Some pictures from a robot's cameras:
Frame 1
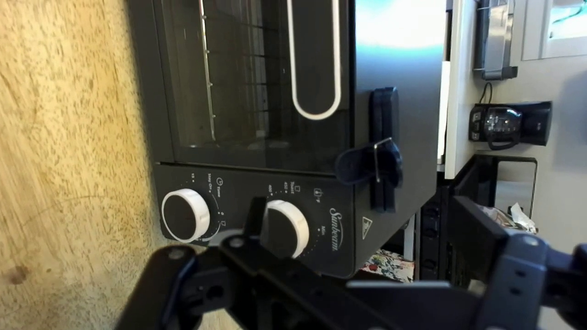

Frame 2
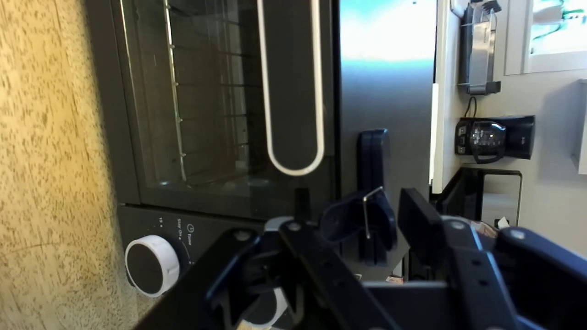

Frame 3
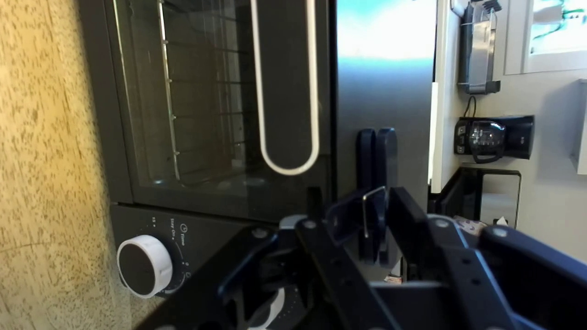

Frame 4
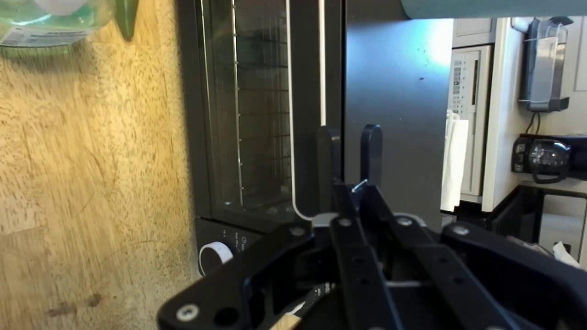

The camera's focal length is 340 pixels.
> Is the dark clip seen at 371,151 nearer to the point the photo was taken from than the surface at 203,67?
Yes.
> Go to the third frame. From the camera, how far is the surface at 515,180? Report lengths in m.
Approximately 1.646 meters.
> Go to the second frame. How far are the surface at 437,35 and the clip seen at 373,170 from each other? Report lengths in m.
Looks like 1.282 meters.
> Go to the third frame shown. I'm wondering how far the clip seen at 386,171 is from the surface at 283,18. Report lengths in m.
About 0.098 meters.
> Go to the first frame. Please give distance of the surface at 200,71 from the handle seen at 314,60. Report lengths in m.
0.127 meters
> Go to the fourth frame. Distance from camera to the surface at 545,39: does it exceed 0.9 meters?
Yes.
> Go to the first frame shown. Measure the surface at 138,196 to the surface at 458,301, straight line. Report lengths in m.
It comes to 0.292 meters.
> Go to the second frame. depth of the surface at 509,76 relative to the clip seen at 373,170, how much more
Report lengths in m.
The gap is 1.416 meters.
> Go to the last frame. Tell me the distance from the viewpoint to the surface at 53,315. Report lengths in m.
It's 0.307 meters away.
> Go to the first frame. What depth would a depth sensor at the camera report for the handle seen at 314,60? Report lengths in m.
About 0.165 meters from the camera.
